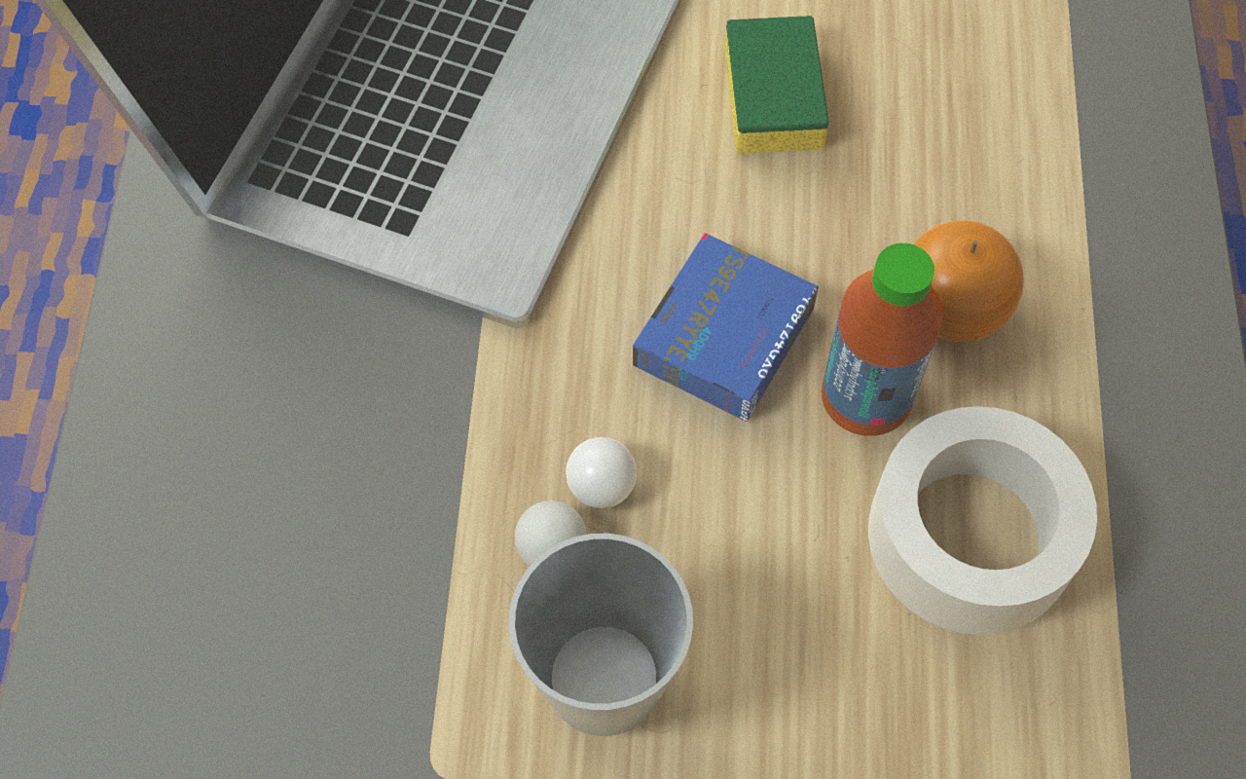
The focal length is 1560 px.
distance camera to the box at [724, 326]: 35.9 inches
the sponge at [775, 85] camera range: 39.0 inches
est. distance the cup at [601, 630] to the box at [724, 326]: 7.6 inches
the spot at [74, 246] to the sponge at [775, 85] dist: 43.3 inches
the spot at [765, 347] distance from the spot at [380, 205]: 10.1 inches
